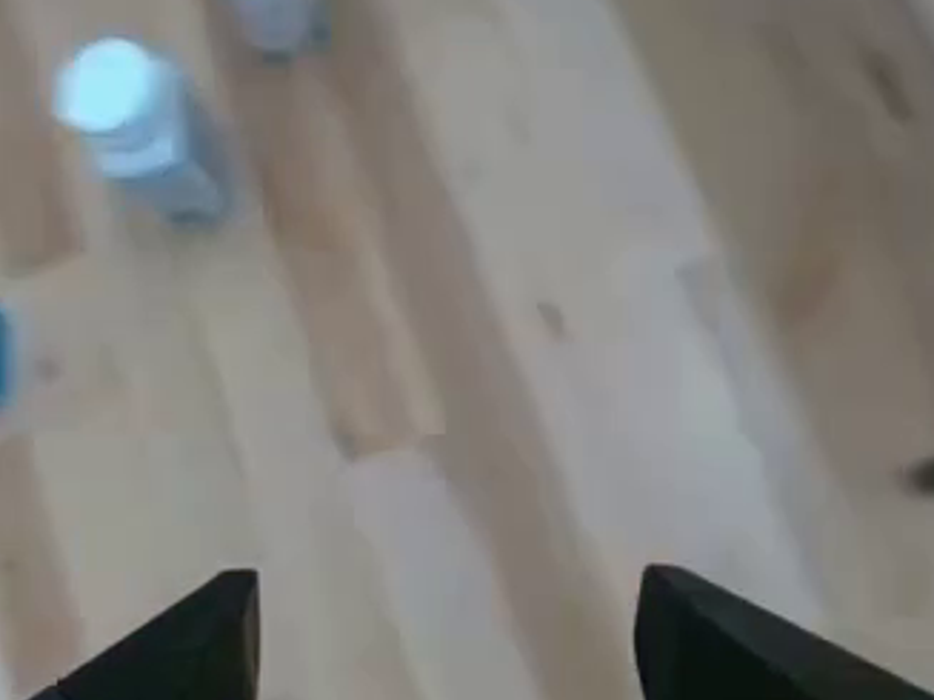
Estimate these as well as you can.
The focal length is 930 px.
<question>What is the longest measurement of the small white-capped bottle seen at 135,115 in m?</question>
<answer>At its longest, the small white-capped bottle seen at 135,115 measures roughly 0.086 m.</answer>
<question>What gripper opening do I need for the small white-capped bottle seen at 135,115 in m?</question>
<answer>The small white-capped bottle seen at 135,115 is roughly 0.047 m across.</answer>
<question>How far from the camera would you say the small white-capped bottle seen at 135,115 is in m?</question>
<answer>From the lens, the small white-capped bottle seen at 135,115 is about 0.356 m away.</answer>
